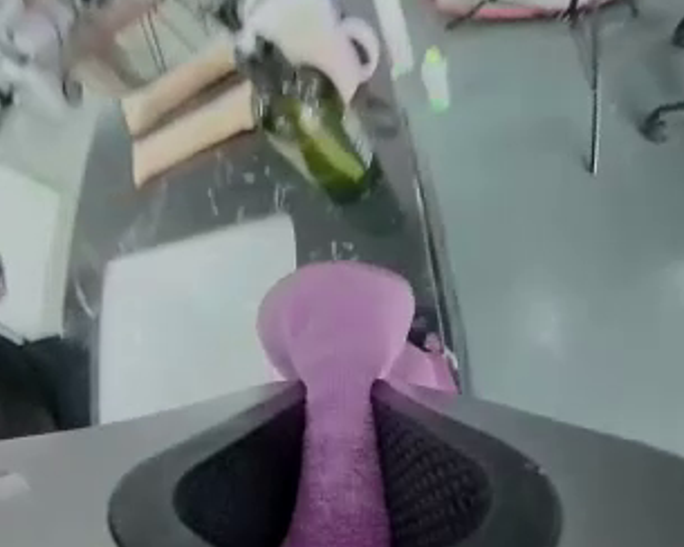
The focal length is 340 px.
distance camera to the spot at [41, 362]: 42 centimeters
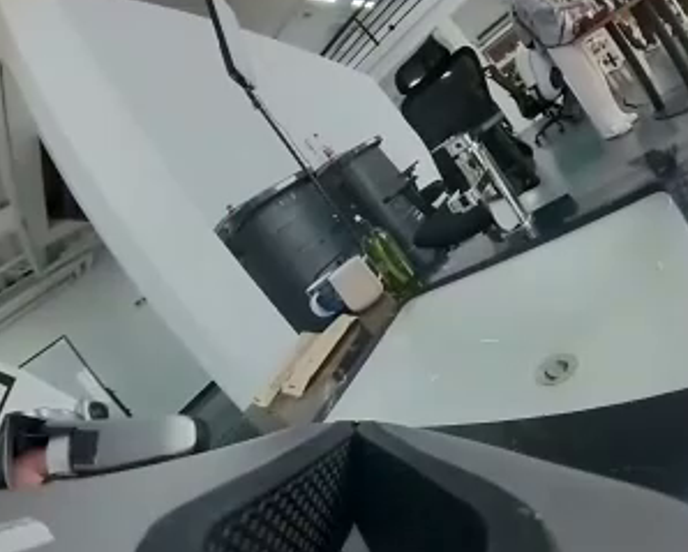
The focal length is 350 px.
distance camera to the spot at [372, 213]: 217 centimeters
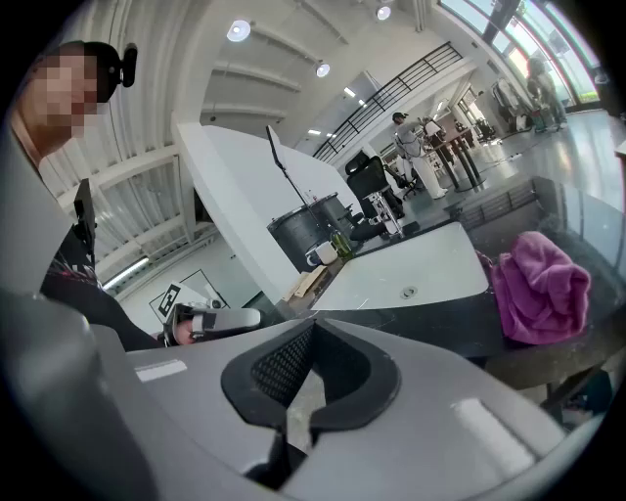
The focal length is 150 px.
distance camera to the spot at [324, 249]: 73 centimeters
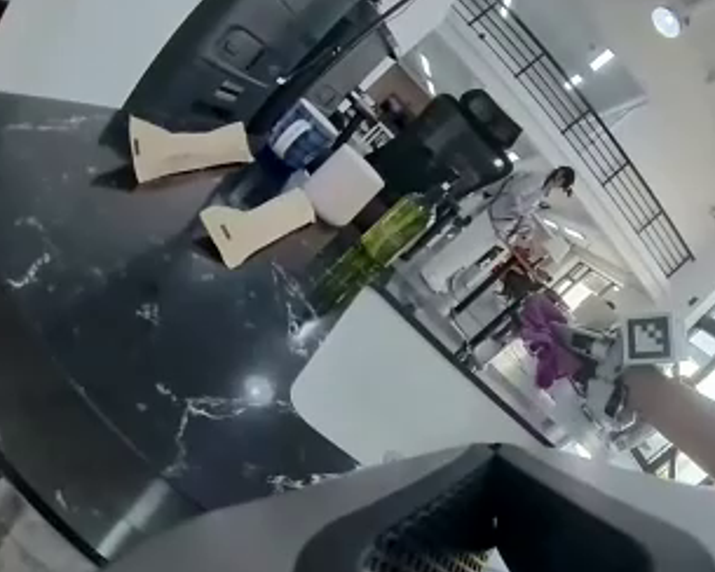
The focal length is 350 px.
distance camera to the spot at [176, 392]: 18 centimeters
